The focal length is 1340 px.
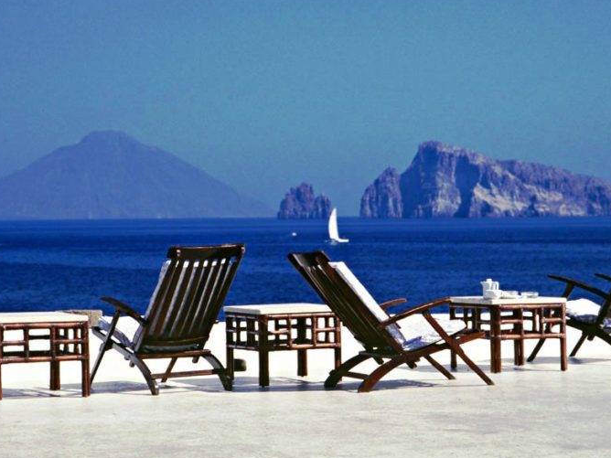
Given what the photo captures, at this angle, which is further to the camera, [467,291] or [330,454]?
[467,291]

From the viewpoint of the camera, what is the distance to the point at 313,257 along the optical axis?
735 cm

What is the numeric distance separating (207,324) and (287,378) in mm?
909

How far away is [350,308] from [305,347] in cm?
50

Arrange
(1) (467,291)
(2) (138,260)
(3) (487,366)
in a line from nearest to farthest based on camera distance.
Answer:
1. (3) (487,366)
2. (1) (467,291)
3. (2) (138,260)

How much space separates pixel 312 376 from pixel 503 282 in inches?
1927

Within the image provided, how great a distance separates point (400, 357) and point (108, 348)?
5.31 feet

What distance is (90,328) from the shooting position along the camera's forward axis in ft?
25.5

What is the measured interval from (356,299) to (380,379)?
0.60m

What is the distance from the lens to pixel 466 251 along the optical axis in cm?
7368

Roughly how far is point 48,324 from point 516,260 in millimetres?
62582

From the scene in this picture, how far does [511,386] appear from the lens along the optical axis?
24.8ft

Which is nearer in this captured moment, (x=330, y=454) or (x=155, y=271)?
(x=330, y=454)

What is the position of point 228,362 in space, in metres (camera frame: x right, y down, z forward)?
(-0.46, 0.80, 7.94)

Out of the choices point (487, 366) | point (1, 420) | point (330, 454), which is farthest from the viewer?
point (487, 366)

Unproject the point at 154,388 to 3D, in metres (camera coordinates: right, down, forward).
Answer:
(-0.82, 0.87, 7.22)

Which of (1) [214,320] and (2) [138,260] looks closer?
(1) [214,320]

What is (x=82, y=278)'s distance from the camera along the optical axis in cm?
5705

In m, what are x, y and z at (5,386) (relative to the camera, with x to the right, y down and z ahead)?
(-1.78, 0.93, 7.84)

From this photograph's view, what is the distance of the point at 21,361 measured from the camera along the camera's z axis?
7079 millimetres

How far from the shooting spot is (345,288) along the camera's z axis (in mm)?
7267

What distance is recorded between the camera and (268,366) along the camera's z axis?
7891mm

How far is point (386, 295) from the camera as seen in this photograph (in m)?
51.6
